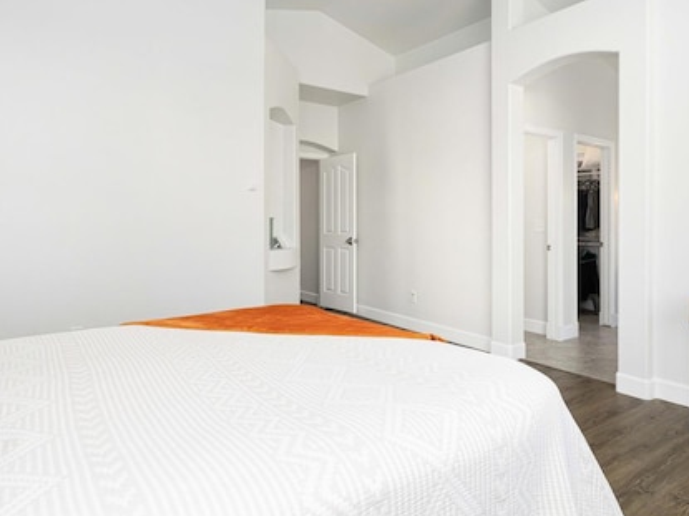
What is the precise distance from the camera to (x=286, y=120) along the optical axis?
523 centimetres

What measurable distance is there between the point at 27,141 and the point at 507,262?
362cm

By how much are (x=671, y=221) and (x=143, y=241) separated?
11.9ft

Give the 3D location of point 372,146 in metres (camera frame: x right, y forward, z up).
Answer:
(0.33, 5.66, 1.26)

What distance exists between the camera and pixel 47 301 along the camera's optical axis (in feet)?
12.2

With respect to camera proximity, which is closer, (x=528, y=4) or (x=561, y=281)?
(x=528, y=4)

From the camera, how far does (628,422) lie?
9.16ft

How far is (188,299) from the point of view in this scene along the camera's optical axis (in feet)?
13.2

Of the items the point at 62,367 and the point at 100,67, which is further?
the point at 100,67

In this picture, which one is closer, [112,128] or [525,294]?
[112,128]

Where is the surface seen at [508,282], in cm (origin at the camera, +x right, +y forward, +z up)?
(135, 407, -20)

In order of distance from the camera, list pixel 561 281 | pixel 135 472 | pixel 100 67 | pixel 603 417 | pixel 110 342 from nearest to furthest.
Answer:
pixel 135 472
pixel 110 342
pixel 603 417
pixel 100 67
pixel 561 281

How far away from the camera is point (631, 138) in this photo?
3.08 metres

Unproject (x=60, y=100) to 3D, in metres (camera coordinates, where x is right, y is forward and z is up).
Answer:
(-1.97, 3.67, 1.12)

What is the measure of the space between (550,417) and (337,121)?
212 inches

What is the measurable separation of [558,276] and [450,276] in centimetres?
108

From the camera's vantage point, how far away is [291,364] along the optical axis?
1.61 m

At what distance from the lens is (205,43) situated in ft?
12.9

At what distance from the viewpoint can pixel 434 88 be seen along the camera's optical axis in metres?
4.80

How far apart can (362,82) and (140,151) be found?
281 centimetres

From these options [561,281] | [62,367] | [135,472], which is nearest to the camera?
[135,472]

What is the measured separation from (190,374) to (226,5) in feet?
11.1

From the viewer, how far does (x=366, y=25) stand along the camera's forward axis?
17.7 feet
